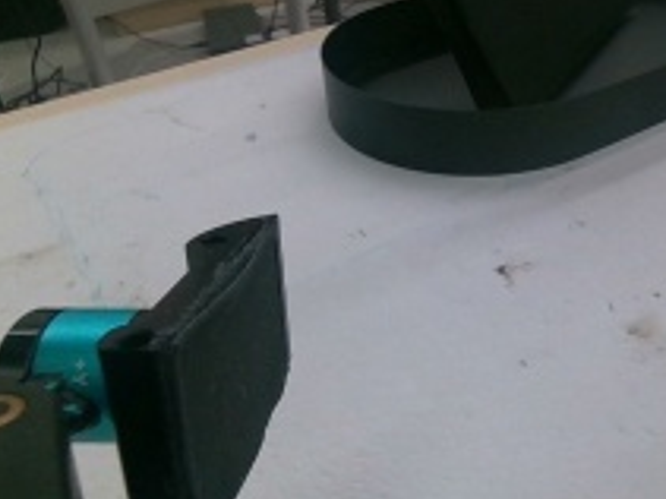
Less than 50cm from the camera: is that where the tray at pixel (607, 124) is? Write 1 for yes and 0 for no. 1
